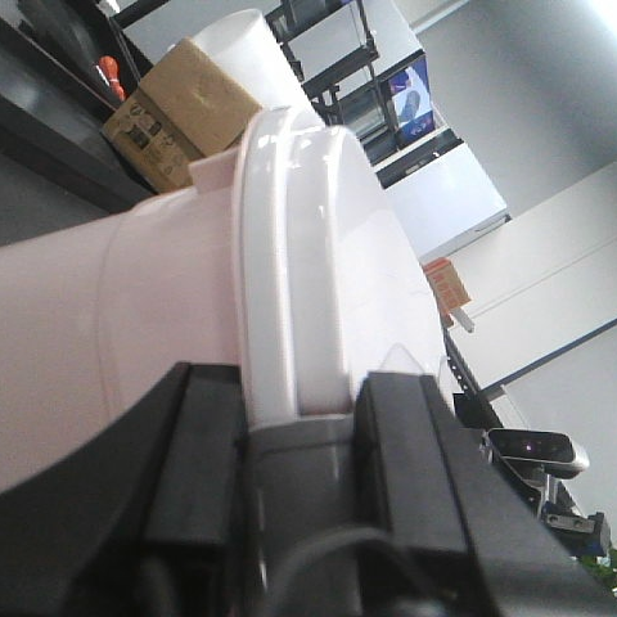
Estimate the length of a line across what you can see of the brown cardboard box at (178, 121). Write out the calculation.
Physical size ≈ 25.2 cm
Endpoints: (134, 166), (224, 75)
Apparent size = √((224 − 134)² + (166 − 75)²) = 128 px
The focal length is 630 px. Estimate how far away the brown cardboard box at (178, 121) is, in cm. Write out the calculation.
Distance from the camera = focal length × physical size ÷ apparent size = 630 × 25.2 ÷ 128 = 124.0 cm
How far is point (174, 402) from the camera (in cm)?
9.9
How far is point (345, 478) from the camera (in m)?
0.095
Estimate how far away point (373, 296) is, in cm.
15.9
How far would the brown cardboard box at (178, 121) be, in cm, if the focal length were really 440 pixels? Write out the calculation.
Distance from the camera = focal length × physical size ÷ apparent size = 440 × 25.2 ÷ 128 = 86.6 cm
